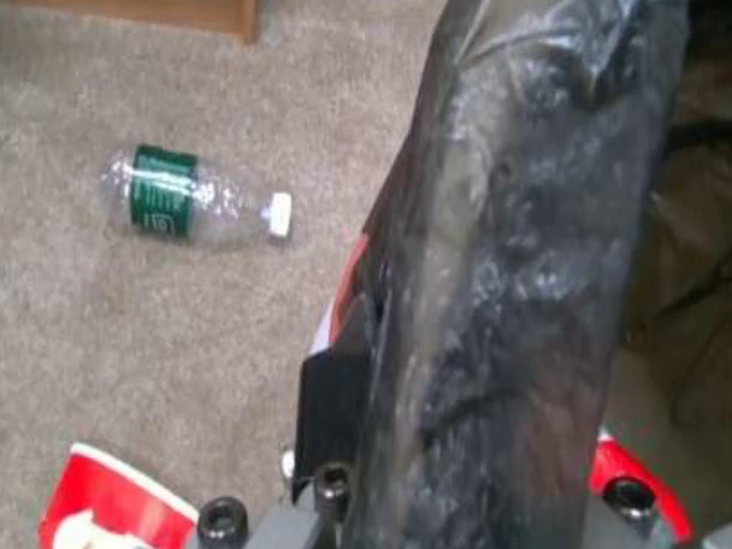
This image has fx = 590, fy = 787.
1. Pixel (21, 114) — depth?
The depth is 23.3 inches.
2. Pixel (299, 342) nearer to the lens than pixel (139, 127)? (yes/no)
yes
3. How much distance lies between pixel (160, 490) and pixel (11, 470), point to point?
I get 4.8 inches.
